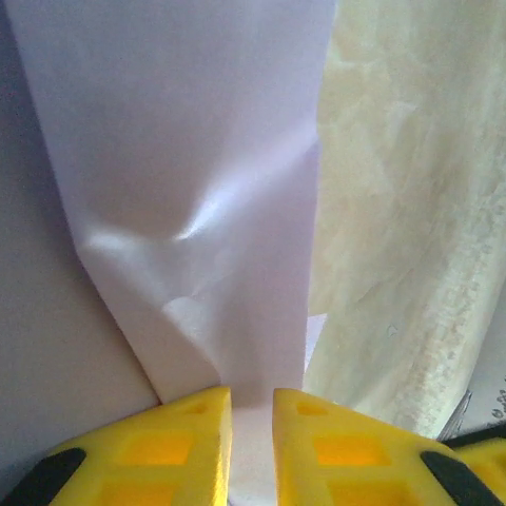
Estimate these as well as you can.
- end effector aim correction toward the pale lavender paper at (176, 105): left: 1.2 cm and up: 6.5 cm
